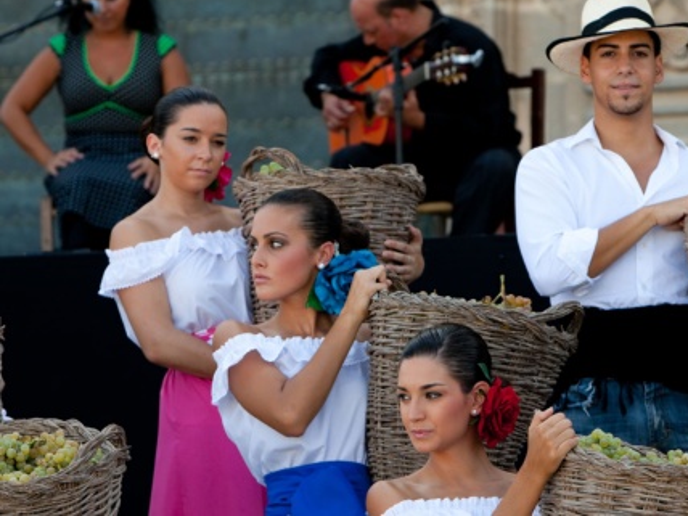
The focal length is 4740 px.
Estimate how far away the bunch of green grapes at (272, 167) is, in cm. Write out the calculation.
Edges: (259, 172), (280, 164)
Real size ≈ 5.7 cm
Size in pixels = sqrt((280 - 259)^2 + (172 - 164)^2) = 22 px
Depth = focal length * real size / size in pixels = 4740 * 5.7 / 22 = 1228.1 cm
